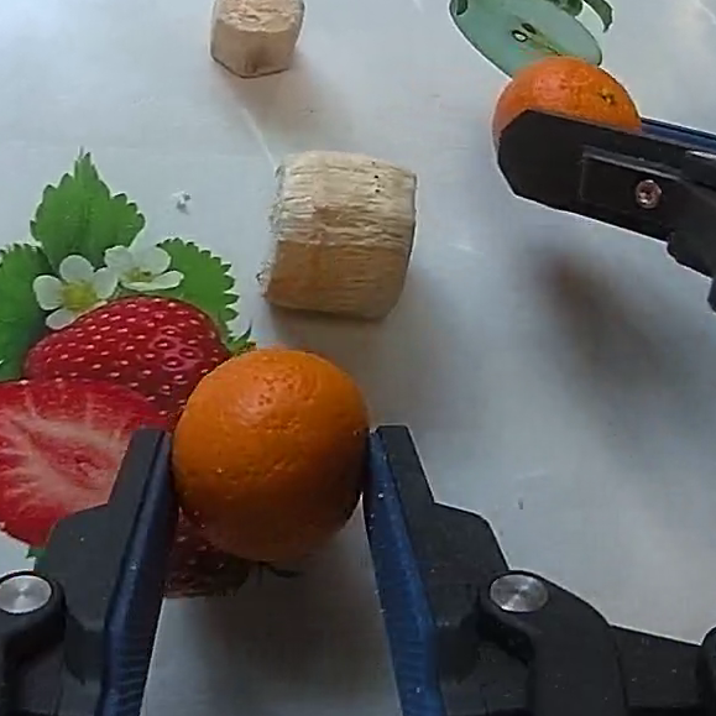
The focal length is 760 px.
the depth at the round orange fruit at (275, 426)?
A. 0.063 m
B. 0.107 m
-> B. 0.107 m
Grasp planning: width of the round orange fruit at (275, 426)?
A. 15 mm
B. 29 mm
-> B. 29 mm
